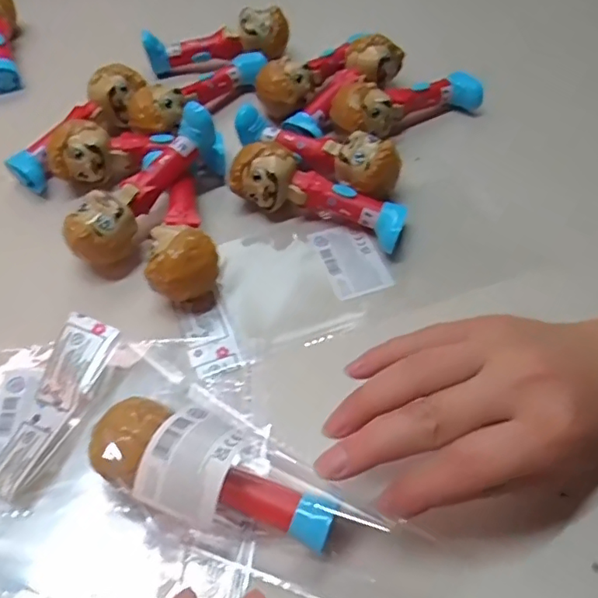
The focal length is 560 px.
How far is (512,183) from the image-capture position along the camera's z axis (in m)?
0.858

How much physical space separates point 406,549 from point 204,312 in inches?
6.98

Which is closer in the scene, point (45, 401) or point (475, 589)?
point (475, 589)

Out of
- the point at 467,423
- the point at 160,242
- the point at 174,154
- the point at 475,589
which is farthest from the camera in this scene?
the point at 174,154

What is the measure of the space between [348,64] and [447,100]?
0.086 metres

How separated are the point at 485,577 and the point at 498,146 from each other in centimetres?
67.9

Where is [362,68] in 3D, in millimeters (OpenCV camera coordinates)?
(51, -184, 449)

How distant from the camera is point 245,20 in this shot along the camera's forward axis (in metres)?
0.475

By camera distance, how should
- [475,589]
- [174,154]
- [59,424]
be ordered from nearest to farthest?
[475,589]
[59,424]
[174,154]

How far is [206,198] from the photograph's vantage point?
41.0cm

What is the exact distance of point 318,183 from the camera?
381 millimetres

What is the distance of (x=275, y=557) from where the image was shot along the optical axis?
0.873ft

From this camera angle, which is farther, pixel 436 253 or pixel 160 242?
pixel 436 253

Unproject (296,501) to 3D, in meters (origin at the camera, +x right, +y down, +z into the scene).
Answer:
(-0.001, 0.092, 0.255)

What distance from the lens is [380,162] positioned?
37.3cm

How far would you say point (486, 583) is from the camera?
0.262 m

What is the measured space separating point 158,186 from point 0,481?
0.200 meters

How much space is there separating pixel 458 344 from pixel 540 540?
11.1 cm

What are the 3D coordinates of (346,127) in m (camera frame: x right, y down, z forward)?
(0.035, -0.127, 0.416)

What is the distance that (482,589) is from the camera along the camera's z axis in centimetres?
26.1

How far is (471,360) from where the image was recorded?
0.776 feet

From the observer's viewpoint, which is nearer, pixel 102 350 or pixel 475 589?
pixel 475 589

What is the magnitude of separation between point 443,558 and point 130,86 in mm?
385
